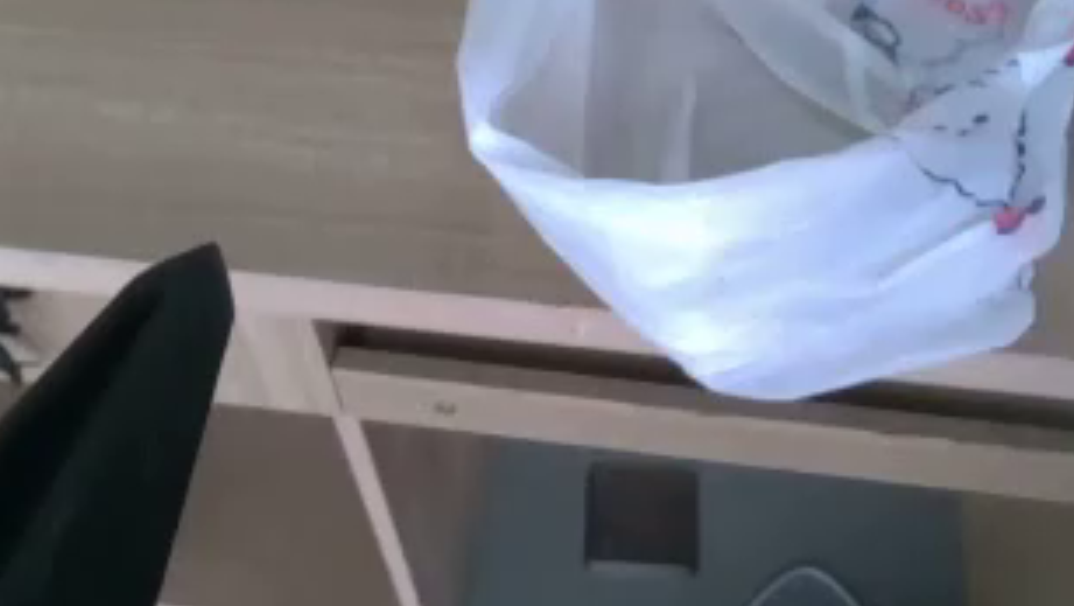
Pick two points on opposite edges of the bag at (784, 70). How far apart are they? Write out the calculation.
True size ≈ 24.4 cm
Endpoints: (468, 18), (1072, 119)
Apparent size = √((1072 − 468)² + (119 − 18)²) = 612 px
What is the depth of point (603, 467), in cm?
120.1
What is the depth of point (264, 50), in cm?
54.4
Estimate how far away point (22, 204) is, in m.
0.491
